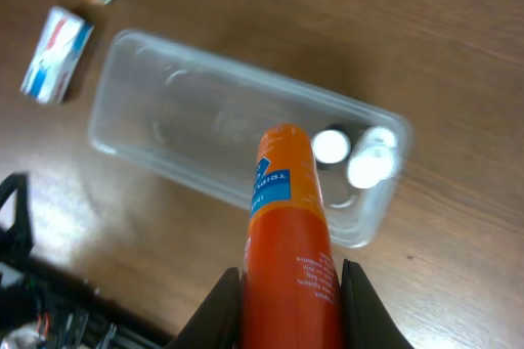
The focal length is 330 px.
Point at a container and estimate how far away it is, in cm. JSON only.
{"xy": [188, 104], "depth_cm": 44.5}
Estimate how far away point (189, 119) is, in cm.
44.6
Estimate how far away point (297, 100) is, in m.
0.417
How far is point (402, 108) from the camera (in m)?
0.394
